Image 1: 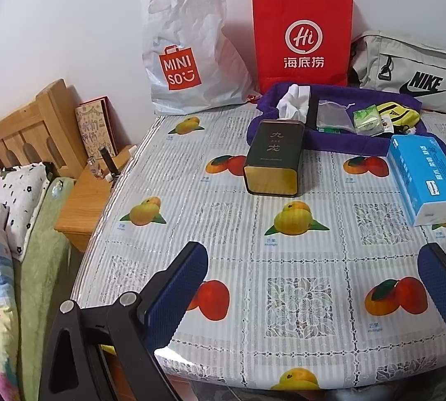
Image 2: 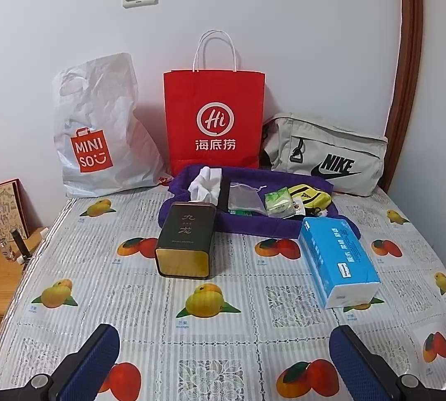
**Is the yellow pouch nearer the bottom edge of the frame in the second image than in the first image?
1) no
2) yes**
2)

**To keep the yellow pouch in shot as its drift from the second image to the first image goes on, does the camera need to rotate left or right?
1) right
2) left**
1)

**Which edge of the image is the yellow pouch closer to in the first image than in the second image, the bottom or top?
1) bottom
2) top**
2)

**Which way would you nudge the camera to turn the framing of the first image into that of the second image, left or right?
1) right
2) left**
1)

